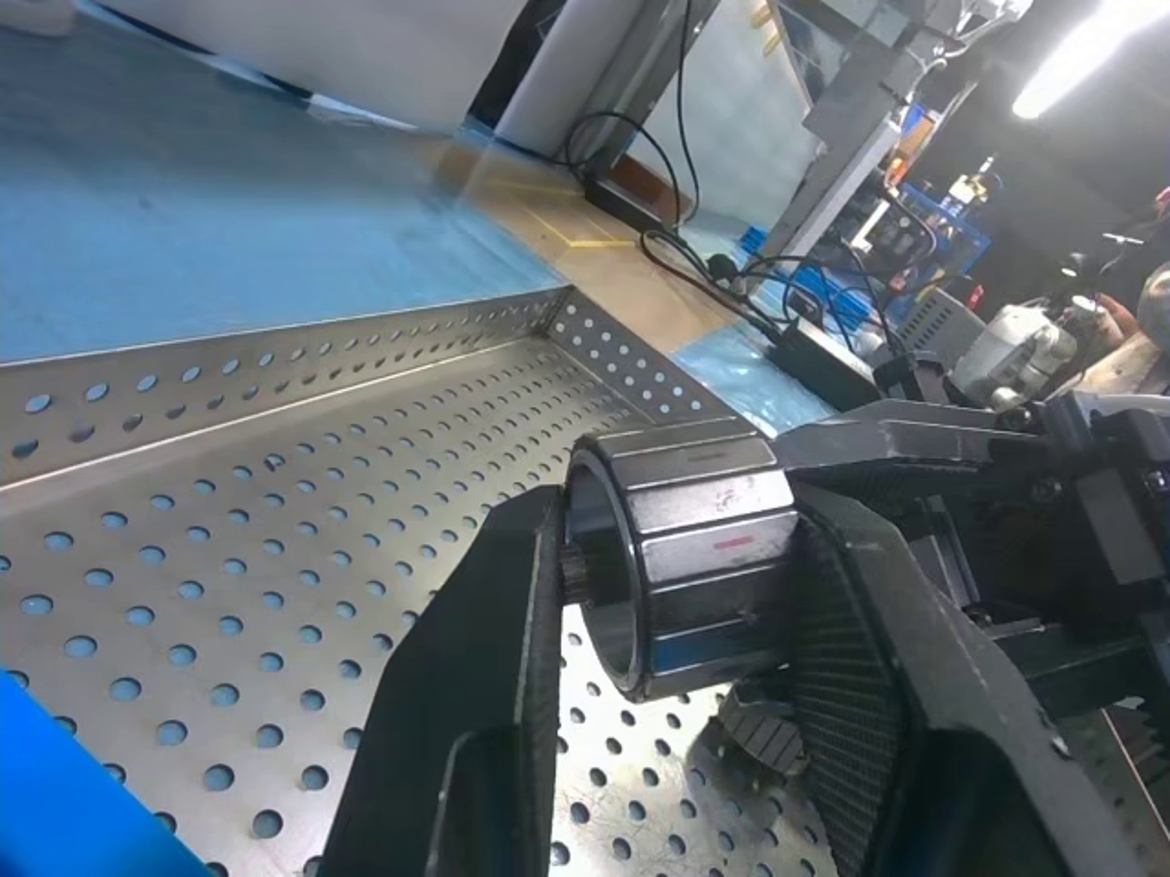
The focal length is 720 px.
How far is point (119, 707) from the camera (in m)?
0.156
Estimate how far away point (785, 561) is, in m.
0.084
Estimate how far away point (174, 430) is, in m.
0.216
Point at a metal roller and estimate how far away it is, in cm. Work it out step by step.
Position in the image: (680, 525)
Opposite edges: (663, 426), (699, 685)
Span in the image = sqrt((699 - 663)**2 + (685 - 426)**2) = 261 px
Physical span ~ 3.2 cm
Depth = focal length * physical span / span in the image = 720 * 3.2 / 261 = 8.8 cm
